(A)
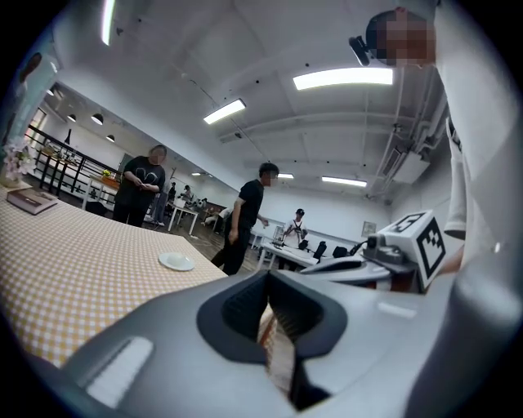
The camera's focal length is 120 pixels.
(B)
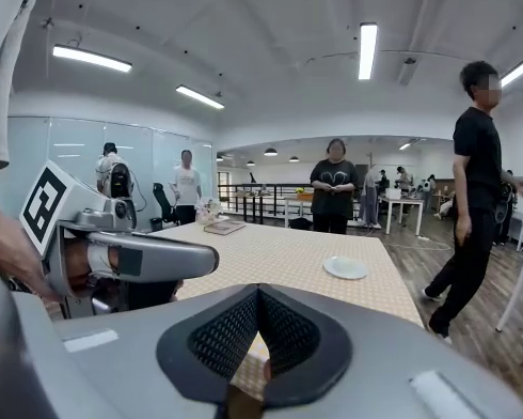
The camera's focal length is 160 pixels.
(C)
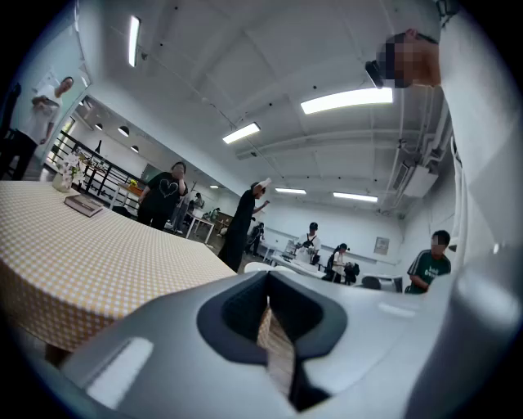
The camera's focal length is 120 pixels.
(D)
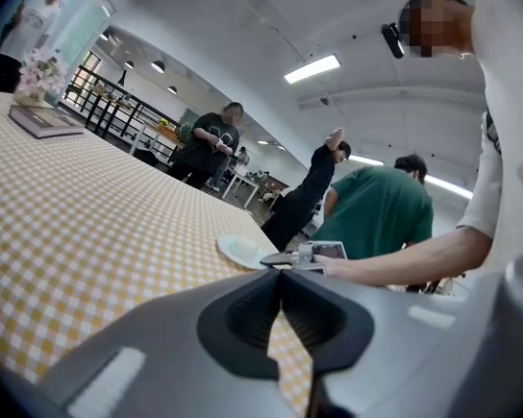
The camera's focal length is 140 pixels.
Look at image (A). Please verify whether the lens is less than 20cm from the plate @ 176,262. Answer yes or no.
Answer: No
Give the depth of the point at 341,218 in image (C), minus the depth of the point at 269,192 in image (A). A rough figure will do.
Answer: -134cm
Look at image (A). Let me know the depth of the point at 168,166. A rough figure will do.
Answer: 465cm
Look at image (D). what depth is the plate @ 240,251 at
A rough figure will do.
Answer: 37cm
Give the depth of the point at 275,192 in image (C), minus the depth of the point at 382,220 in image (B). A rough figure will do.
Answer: 198cm
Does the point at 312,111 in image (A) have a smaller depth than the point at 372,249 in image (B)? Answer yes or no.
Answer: No
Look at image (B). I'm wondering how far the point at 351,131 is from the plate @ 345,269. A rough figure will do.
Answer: 370cm
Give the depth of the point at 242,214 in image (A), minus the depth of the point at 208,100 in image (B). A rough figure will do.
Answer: -155cm
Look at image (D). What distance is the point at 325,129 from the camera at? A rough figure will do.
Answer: 375cm
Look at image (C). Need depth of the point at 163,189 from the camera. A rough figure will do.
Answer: 151cm
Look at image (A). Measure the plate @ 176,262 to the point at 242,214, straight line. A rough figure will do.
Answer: 94cm
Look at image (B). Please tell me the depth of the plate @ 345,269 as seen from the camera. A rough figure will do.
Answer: 52cm
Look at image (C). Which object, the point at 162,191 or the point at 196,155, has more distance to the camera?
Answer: The point at 196,155
